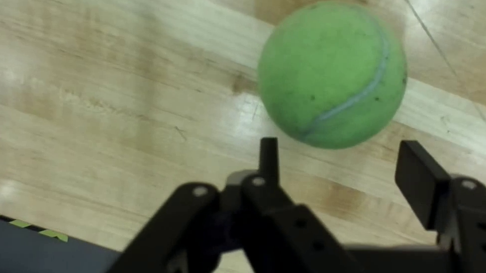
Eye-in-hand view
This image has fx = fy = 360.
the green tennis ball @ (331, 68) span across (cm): 6
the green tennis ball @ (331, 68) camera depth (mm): 137
